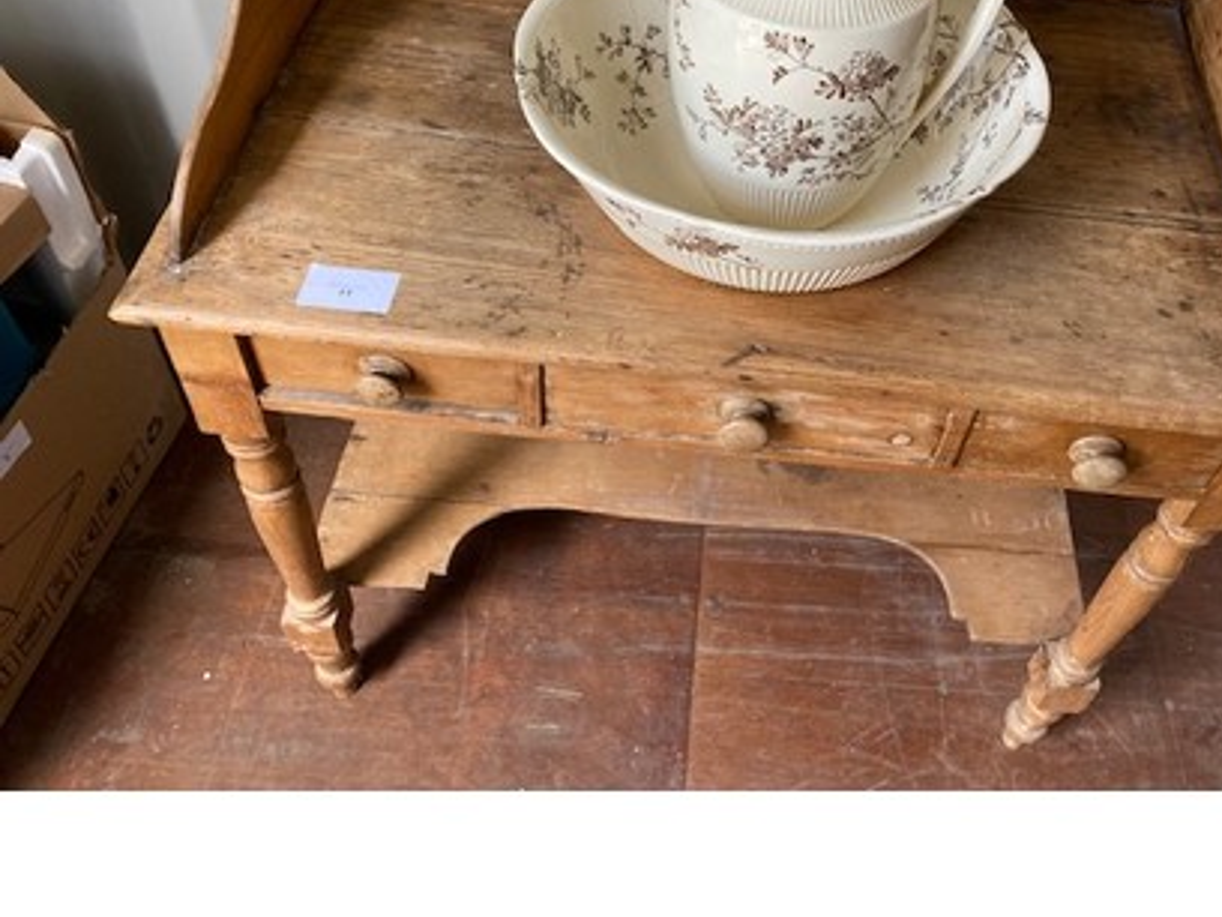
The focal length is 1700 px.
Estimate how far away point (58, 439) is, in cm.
152.8
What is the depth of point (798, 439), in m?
1.224
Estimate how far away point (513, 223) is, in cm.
120.7
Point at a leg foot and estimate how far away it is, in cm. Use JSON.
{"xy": [1103, 624], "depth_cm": 143.7}
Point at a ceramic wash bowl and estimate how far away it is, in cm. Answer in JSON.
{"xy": [648, 151], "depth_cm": 126.8}
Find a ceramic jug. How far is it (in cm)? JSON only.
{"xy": [810, 22], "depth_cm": 109.7}
